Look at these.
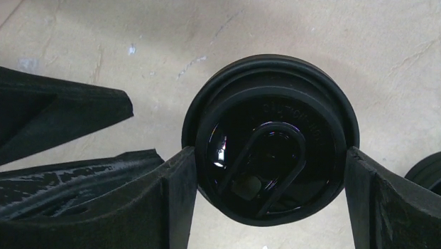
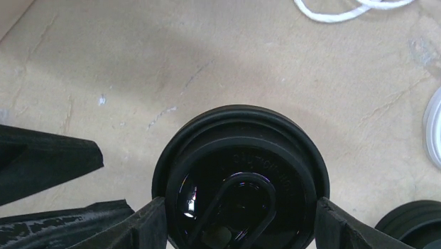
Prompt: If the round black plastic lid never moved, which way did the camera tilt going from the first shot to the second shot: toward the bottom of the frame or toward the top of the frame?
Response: toward the top of the frame

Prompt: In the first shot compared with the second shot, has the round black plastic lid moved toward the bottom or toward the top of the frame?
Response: toward the top

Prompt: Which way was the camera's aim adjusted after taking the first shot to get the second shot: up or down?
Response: up

